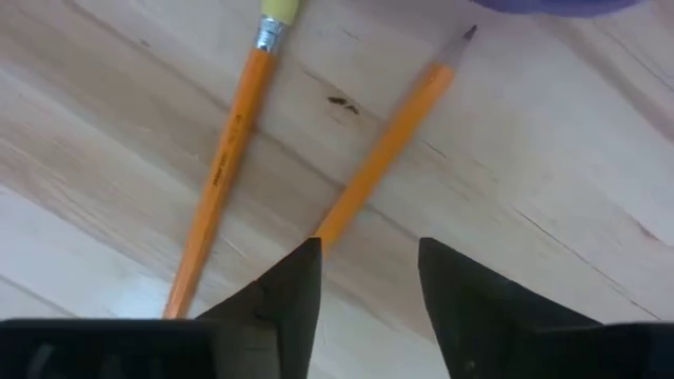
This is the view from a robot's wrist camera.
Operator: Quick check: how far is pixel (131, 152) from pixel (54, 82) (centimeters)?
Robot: Around 3.2 cm, point to point.
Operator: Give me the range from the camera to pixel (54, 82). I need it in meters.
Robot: About 0.114 m from the camera.
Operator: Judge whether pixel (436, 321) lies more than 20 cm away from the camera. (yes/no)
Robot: no
